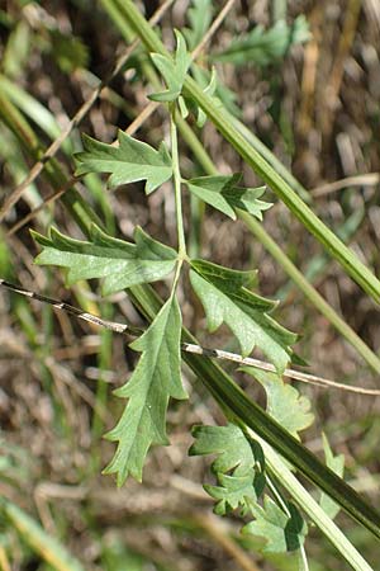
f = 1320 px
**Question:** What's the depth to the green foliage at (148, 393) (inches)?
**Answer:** About 7.8 inches

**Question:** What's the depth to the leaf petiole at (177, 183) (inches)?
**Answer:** About 8.0 inches

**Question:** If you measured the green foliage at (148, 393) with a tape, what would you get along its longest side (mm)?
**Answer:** About 29 millimeters

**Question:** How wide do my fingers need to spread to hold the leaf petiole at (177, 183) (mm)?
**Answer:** About 1 millimeter

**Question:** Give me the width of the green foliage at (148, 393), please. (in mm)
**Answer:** About 10 millimeters

